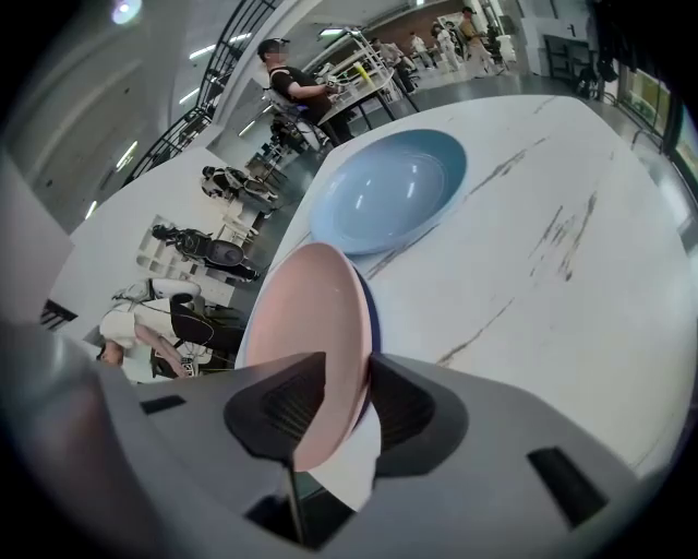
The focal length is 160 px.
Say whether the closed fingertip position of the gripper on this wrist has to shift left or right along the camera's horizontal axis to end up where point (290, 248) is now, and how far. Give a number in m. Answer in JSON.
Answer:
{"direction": "left", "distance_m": 0.128}

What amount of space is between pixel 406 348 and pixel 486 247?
0.406 ft

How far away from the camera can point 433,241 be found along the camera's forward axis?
0.556 feet

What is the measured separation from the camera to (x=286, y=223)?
2603mm

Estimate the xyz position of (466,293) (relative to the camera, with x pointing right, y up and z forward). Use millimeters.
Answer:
(105, -12, 128)

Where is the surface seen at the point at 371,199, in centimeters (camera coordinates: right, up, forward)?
(4.1, 14.1, 26.9)

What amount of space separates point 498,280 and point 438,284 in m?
0.055

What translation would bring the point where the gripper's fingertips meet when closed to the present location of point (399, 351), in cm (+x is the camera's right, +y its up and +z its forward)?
(5.6, -1.5, 3.8)

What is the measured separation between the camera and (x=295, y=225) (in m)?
0.406

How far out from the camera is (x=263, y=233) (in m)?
3.154

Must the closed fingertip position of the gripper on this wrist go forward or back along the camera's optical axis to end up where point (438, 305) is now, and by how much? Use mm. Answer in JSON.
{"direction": "forward", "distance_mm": 31}

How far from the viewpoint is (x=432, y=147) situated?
0.187m

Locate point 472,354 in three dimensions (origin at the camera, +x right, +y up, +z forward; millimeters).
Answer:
(101, -61, 108)

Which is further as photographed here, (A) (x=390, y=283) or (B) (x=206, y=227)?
(B) (x=206, y=227)

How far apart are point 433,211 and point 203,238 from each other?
8.307 ft

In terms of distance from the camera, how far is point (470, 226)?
148mm

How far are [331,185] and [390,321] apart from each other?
290 millimetres

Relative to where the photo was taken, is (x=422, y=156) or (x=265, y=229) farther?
(x=265, y=229)

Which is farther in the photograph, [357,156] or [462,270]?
[357,156]

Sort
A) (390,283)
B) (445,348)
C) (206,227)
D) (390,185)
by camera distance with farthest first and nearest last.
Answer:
(206,227) → (390,185) → (390,283) → (445,348)

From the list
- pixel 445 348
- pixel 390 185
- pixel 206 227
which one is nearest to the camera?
pixel 445 348

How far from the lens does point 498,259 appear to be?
0.117m

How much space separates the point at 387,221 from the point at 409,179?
0.270 feet

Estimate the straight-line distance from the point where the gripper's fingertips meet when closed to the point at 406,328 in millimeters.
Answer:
77

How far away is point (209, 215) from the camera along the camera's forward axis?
2743 mm

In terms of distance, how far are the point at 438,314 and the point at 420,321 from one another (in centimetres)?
1.8

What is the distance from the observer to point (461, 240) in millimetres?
148
